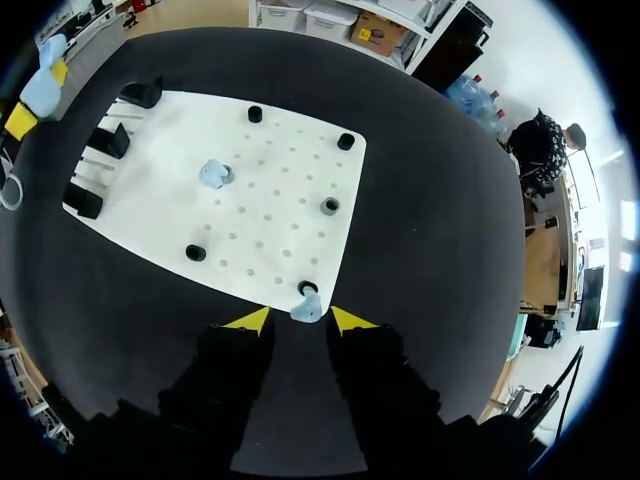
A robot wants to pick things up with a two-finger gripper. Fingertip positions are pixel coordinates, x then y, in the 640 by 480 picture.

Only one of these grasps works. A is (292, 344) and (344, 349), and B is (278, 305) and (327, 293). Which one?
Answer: B

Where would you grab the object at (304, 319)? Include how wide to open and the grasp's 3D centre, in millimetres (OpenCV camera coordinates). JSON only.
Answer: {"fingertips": [[274, 292], [330, 302]], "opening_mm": 38, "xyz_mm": [-3, 43, 136]}

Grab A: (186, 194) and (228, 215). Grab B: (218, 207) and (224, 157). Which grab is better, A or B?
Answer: B

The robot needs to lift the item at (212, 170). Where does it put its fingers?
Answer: [[191, 175], [247, 189]]

